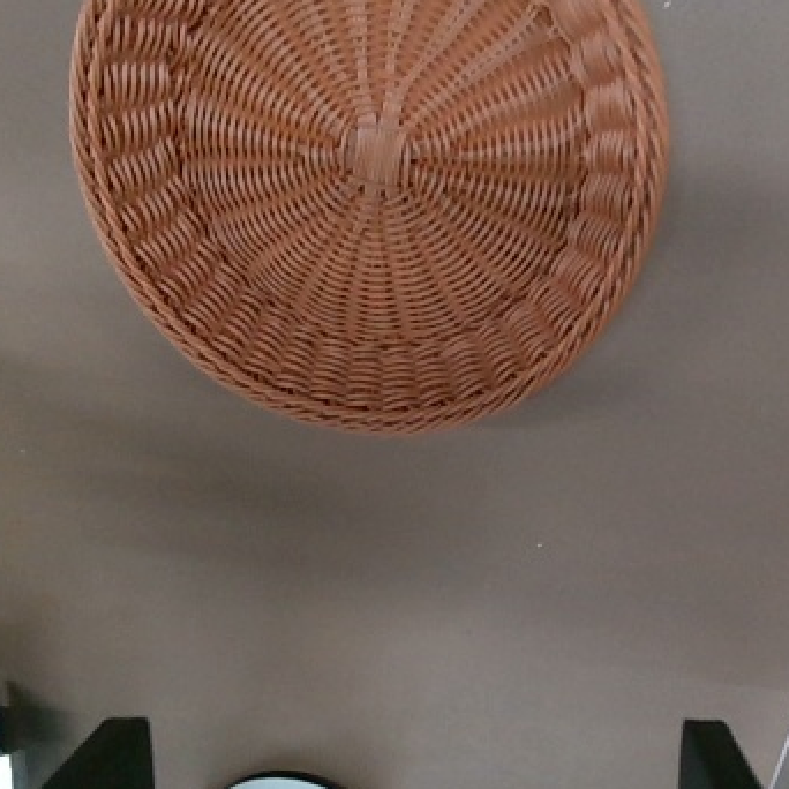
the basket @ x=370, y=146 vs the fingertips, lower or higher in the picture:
higher
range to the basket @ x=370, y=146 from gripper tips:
38.1 cm
